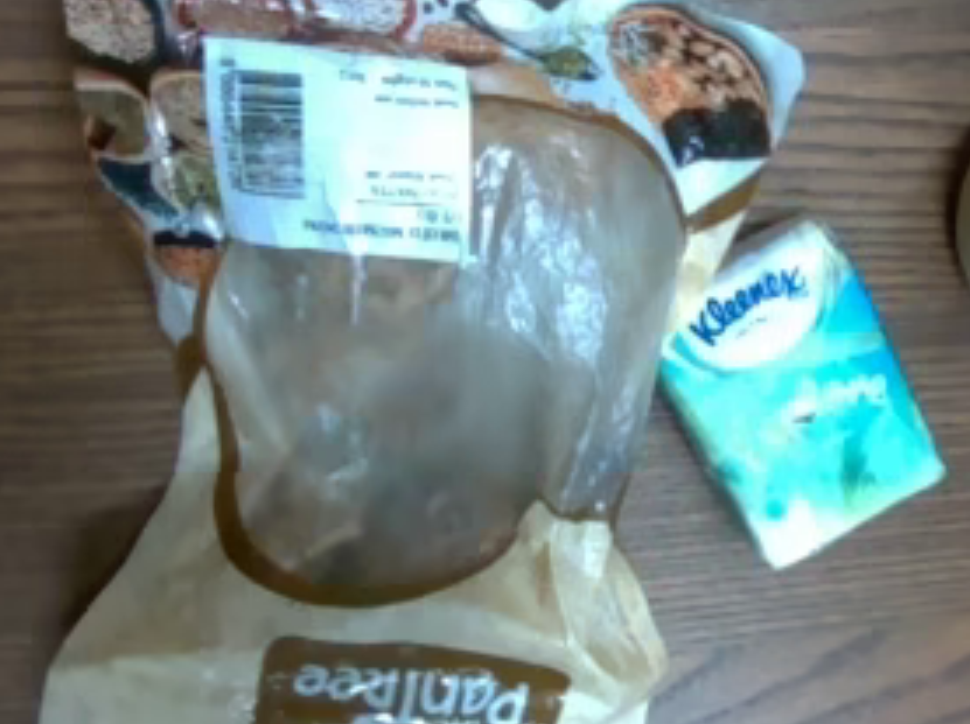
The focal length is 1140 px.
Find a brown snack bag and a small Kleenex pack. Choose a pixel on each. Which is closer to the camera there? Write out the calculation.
Brown snack bag: pixel (432, 166), depth ≈ 22.1 cm
Small Kleenex pack: pixel (782, 379), depth ≈ 27.5 cm
Depths: 22.1 < 27.5
Answer: brown snack bag
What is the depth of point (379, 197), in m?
0.22
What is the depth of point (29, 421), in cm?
26.5
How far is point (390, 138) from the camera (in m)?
0.22
